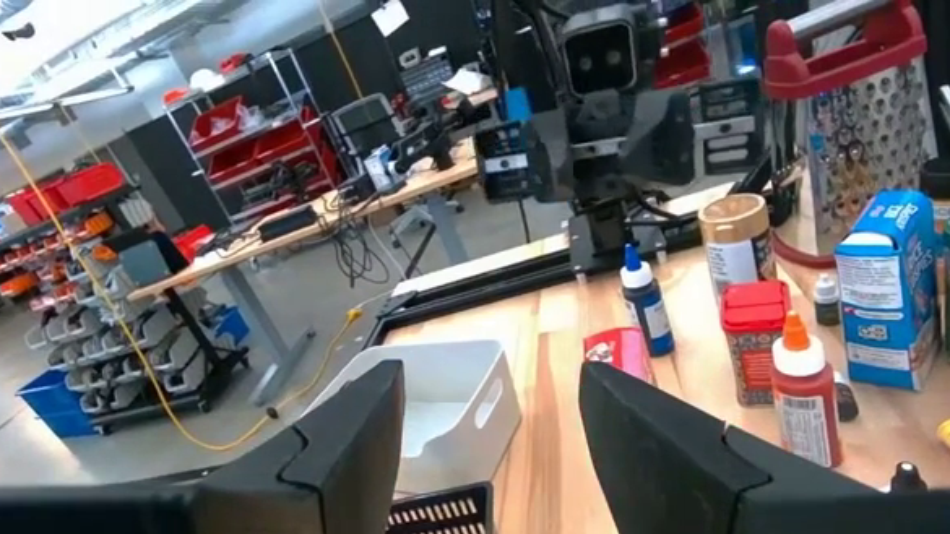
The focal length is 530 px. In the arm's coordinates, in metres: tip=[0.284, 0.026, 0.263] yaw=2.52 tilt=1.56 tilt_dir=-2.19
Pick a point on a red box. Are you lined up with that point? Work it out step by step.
Red box: at (755, 302)
Going straight down, the gripper lands: below the image
Gap right in the image: about 0.182 m
Gap up in the image: about 0.285 m
Image right, in the arm's axes = (cos(yaw), sin(yaw)) = (cos(2.52), sin(2.52)) = (-0.813, 0.582)
Image up, in the arm's axes = (-sin(yaw), cos(yaw)) = (-0.582, -0.813)
Move = gap right * image right + gap up * image up = 0.182 * (-0.813, 0.582) + 0.285 * (-0.582, -0.813) = (-0.314, -0.126) m
Target = tip + move = (0.284, 0.026) + (-0.314, -0.126) = (-0.030, -0.100) m
Length of the move = sqrt((-0.314)^2 + (-0.126)^2) = 0.338 m
Lined up (within 0.02 m)? 0.338 >= 0.02, so no
